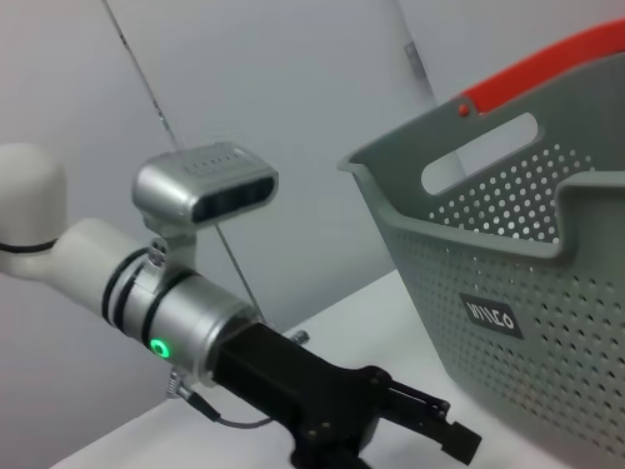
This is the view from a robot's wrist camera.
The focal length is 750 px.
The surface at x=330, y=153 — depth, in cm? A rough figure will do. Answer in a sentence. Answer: The depth of the surface at x=330, y=153 is 88 cm.
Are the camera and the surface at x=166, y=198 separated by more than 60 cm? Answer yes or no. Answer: No
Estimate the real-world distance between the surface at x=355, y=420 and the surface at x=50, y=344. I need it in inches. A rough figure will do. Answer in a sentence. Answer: The vector from the surface at x=355, y=420 to the surface at x=50, y=344 has a length of 21 in.
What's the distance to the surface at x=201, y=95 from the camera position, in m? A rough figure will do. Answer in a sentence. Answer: Along the camera's viewing axis, the surface at x=201, y=95 is 0.83 m out.
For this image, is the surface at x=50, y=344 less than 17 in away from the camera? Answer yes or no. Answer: No
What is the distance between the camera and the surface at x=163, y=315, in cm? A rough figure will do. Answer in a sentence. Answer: In camera coordinates, the surface at x=163, y=315 has a depth of 47 cm.
